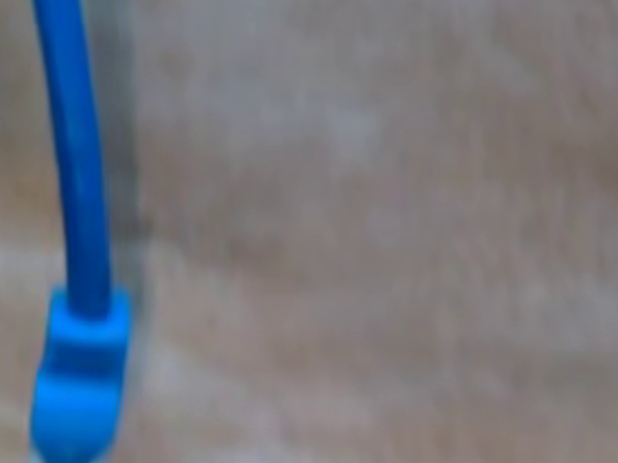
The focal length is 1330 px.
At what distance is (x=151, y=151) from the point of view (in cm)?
20.1

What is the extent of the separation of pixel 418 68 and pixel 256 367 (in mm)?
55

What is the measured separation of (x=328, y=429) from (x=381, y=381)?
12 millimetres

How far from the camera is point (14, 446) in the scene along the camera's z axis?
0.719 ft

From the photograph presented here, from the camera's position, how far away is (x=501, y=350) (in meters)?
0.21

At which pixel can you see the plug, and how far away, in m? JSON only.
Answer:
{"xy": [81, 389], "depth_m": 0.205}

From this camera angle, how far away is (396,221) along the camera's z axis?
0.20m

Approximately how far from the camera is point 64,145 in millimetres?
189

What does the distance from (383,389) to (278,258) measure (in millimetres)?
28

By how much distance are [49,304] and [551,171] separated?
3.15 inches

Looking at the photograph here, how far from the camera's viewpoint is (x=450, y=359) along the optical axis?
0.685ft

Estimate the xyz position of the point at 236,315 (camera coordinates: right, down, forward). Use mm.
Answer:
(-11, 13, 210)

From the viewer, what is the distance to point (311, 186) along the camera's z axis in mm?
201

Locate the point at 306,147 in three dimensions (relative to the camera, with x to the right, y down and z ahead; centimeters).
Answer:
(0.0, -1.2, 19.8)

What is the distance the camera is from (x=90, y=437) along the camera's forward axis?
207 mm
